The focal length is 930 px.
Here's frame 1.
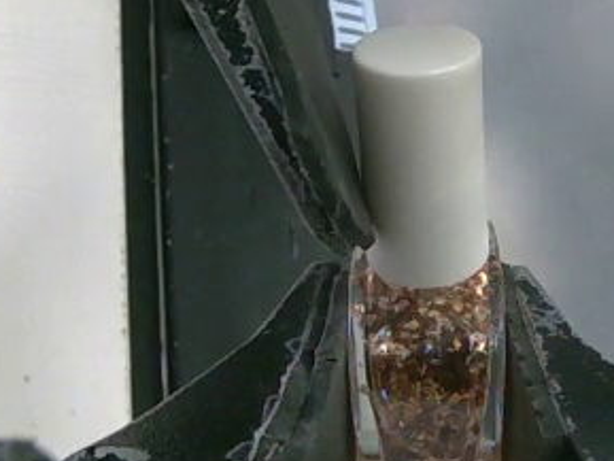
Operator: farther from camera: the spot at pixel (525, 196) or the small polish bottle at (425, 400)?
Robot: the spot at pixel (525, 196)
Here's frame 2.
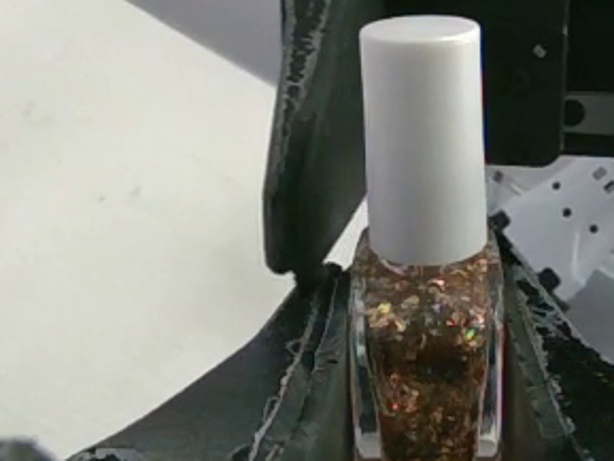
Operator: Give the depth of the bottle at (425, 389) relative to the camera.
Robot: 124 mm
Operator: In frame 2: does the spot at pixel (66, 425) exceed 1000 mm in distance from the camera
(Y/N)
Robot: N
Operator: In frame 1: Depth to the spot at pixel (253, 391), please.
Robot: 95 mm
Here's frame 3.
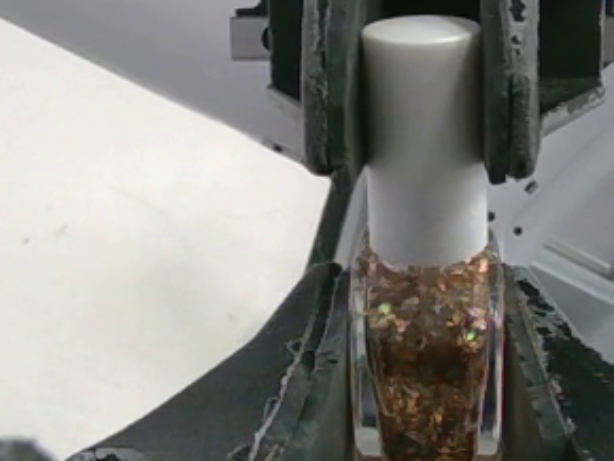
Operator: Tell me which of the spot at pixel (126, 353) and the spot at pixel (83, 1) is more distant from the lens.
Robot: the spot at pixel (83, 1)
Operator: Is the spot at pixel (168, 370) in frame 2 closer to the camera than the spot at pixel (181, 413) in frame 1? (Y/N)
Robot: N
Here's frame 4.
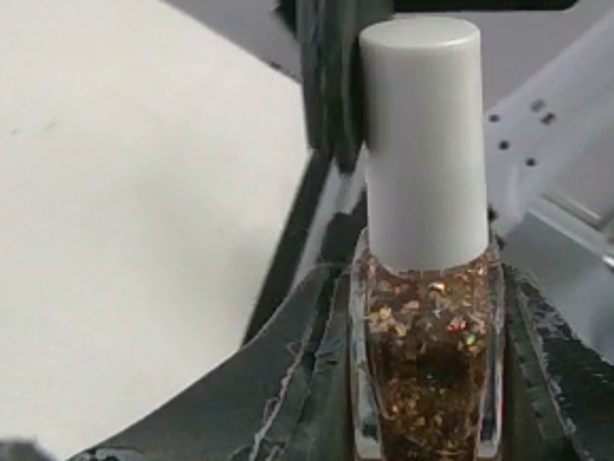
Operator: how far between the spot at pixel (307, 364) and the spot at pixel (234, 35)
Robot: 764 mm
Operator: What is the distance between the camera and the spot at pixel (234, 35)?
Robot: 840 mm
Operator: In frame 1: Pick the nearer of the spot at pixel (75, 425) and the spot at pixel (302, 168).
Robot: the spot at pixel (302, 168)
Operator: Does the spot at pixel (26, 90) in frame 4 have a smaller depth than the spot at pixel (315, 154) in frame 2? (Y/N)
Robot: N
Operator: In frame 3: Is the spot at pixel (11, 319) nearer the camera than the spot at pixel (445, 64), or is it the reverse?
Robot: the spot at pixel (445, 64)
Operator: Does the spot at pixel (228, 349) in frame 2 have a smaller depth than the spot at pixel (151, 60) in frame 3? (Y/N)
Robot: Y
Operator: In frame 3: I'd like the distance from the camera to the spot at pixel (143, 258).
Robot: 666 mm
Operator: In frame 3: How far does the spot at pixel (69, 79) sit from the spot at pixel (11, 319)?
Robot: 259 mm
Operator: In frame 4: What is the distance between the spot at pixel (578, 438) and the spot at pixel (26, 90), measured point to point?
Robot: 603 mm
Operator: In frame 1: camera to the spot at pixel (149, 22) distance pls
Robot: 486 mm
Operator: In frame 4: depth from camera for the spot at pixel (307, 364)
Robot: 103 mm
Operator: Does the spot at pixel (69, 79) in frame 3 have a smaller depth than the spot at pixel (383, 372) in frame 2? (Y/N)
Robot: N
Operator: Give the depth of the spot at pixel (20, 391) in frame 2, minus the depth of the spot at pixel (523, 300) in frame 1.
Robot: 396 mm
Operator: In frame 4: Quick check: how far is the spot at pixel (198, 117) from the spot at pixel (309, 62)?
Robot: 599 mm
